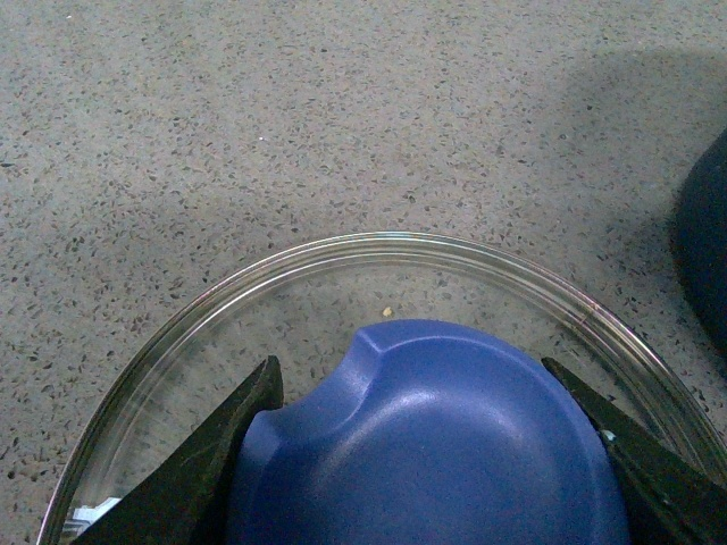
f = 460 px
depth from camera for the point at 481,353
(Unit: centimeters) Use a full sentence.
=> The camera sees the point at 481,353 at a depth of 7.9 cm.
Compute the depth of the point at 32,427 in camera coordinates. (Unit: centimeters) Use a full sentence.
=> The range from the camera to the point at 32,427 is 12.2 cm.
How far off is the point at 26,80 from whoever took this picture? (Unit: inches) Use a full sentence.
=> In camera coordinates, the point at 26,80 has a depth of 8.4 in.
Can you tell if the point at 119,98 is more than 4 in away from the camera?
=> Yep.
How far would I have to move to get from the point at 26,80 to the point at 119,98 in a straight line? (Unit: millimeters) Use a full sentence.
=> distance from the point at 26,80 to the point at 119,98 is roughly 51 mm
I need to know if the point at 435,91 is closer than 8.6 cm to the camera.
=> Nope.
